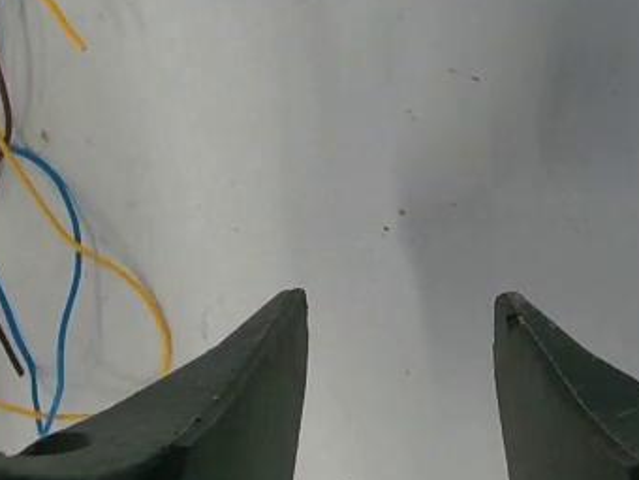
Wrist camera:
Q1. How far is the point at (318, 89) from me, looking through this camera? [inches] Leave out the unit.
A1. 7.7

Q2. Tell me the distance from the viewpoint to the point at (598, 155). [inches] Leave out the unit.
A2. 6.4

Q3. Estimate how far from the lens the point at (545, 443) is. [inches] Leave out the unit.
A3. 3.6

